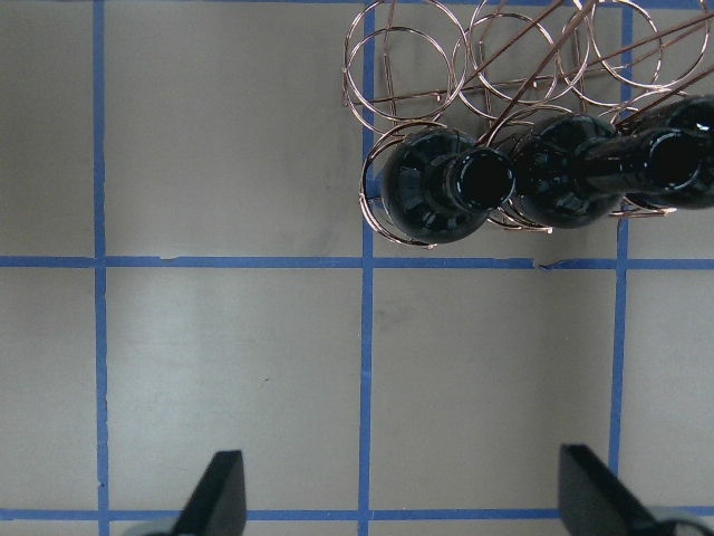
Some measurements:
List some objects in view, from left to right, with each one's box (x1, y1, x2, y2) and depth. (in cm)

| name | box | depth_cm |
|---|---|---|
| copper wire bottle rack | [342, 0, 714, 248] | 46.8 |
| dark glass bottle | [378, 127, 514, 243] | 27.3 |
| dark glass bottle | [501, 114, 697, 228] | 29.1 |

